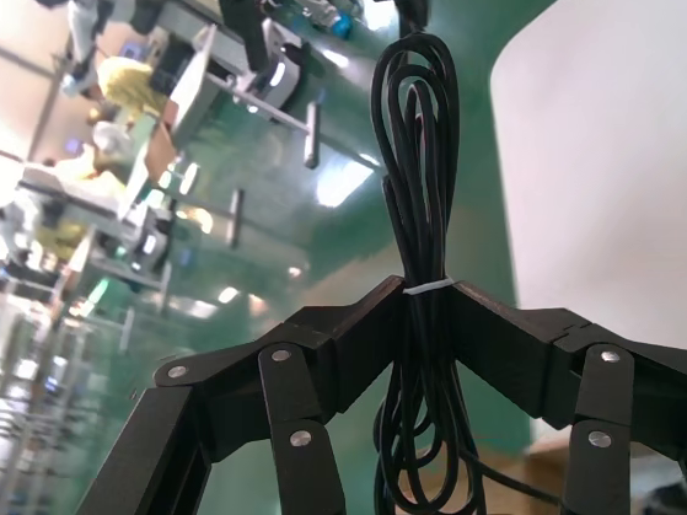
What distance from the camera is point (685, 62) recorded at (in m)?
0.441

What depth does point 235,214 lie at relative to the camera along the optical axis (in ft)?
12.368

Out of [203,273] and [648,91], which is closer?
[648,91]

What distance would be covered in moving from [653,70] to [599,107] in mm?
56

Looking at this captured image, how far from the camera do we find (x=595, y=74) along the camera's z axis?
20.62 inches

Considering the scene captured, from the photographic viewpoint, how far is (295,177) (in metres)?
3.155

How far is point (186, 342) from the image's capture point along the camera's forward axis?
12.031 ft

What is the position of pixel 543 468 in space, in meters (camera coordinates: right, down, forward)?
(0.148, 0.156, 0.379)

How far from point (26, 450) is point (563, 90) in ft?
20.567

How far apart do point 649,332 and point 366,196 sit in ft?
6.843

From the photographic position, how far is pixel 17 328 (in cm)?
564.6

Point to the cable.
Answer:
[414, 153]

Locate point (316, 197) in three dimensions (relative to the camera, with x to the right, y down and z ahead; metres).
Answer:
(-0.134, -0.313, 2.823)

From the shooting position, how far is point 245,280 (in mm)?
3195

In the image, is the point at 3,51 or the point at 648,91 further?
the point at 3,51

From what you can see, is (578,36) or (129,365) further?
(129,365)

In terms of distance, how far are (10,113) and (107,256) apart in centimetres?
261.5

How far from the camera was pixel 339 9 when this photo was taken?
3.485 metres
